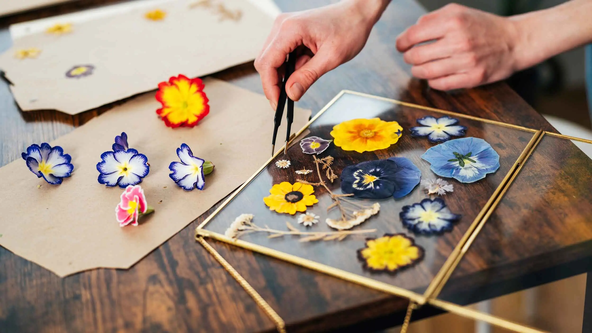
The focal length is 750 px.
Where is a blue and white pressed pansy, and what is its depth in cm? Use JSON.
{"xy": [463, 159], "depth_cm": 56.3}
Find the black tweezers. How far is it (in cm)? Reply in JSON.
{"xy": [283, 104], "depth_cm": 61.7}
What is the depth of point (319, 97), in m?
0.674
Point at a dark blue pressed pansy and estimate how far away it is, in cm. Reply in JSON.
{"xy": [380, 178], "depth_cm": 54.9}
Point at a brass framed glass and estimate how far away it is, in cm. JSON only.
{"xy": [391, 207], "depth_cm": 52.5}
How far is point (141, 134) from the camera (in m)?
0.642
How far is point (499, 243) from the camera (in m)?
0.495
